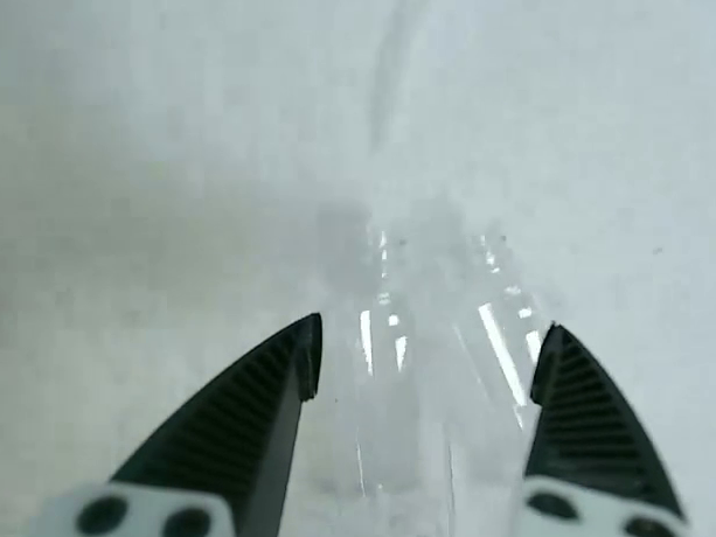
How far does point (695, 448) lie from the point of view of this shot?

20.3 centimeters

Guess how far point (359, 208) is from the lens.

18.5 centimeters

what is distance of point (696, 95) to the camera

17.8 centimeters

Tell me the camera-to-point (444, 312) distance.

19.2 centimeters

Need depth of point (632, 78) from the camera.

17.7 centimeters

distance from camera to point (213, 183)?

18.3 centimeters

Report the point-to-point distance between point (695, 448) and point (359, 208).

16.0 centimeters

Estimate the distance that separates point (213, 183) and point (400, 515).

14.6 centimeters

